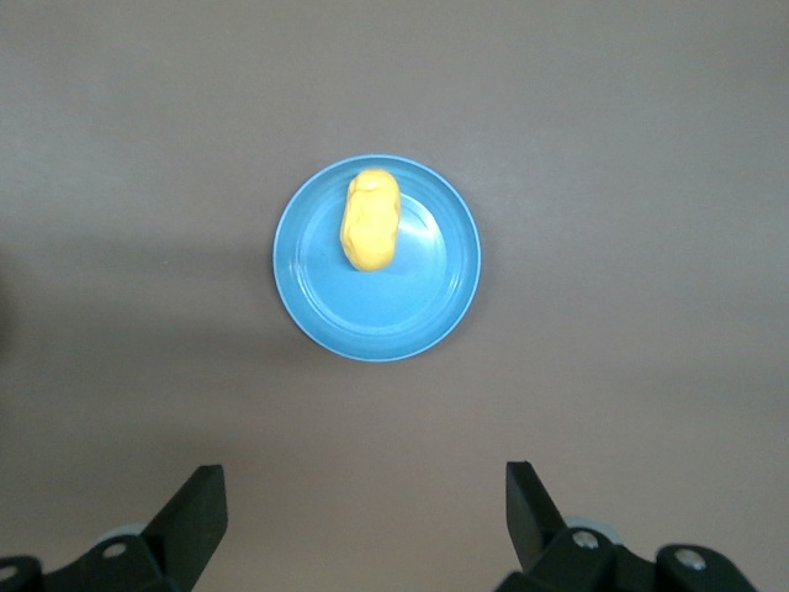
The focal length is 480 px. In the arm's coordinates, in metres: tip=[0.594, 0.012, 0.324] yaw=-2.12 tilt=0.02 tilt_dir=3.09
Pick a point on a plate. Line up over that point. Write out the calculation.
Plate: pixel (390, 313)
Where the gripper would land: (379, 314)
Offset right in the image ~ 0.010 m
Offset up in the image ~ 0.000 m
Image right, in the arm's axes = (cos(yaw), sin(yaw)) = (cos(-2.12), sin(-2.12)) = (-0.522, -0.853)
Image up, in the arm's axes = (-sin(yaw), cos(yaw)) = (0.853, -0.522)
Move = offset right * image right + offset up * image up = 0.010 * (-0.522, -0.853) + 0.000 * (0.853, -0.522) = (-0.005, -0.009) m
Target = tip + move = (0.594, 0.012) + (-0.005, -0.009) = (0.589, 0.003) m
Distance to move = sqrt((-0.005)**2 + (-0.009)**2) = 0.010 m
Lined up before moving (within 0.02 m)? 0.010 < 0.02, so yes
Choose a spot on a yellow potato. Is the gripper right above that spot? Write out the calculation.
Yellow potato: pixel (371, 221)
Where the gripper would land: (379, 314)
Offset right in the image ~ -0.005 m
Offset up in the image ~ 0.091 m
Image right, in the arm's axes = (cos(yaw), sin(yaw)) = (cos(-2.12), sin(-2.12)) = (-0.522, -0.853)
Image up, in the arm's axes = (-sin(yaw), cos(yaw)) = (0.853, -0.522)
Move = offset right * image right + offset up * image up = -0.005 * (-0.522, -0.853) + 0.091 * (0.853, -0.522) = (0.080, -0.043) m
Target = tip + move = (0.594, 0.012) + (0.080, -0.043) = (0.674, -0.031) m
Distance to move = sqrt(0.080**2 + (-0.043)**2) = 0.091 m
Lined up (within 0.02 m)? 0.091 >= 0.02, so no
